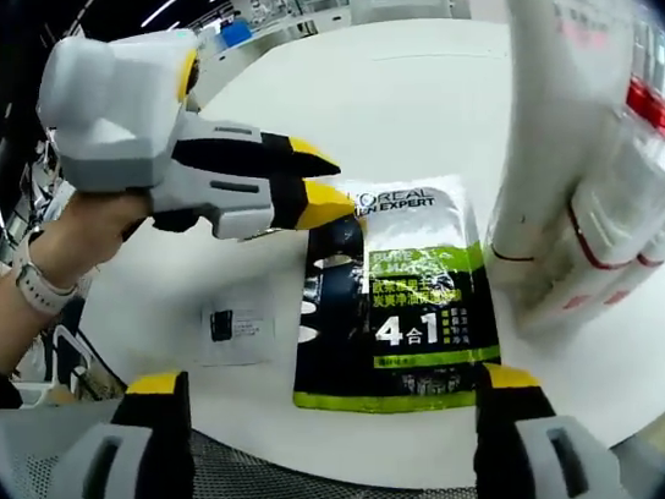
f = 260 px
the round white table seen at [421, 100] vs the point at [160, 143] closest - The point at [160, 143].
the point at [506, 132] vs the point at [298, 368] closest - The point at [298, 368].
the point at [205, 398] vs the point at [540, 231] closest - The point at [540, 231].
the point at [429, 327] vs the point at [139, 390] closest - The point at [139, 390].
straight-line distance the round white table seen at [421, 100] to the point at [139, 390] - 34.6 cm.
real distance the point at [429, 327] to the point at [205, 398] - 15.6 cm.
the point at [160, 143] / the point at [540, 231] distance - 15.9 cm.
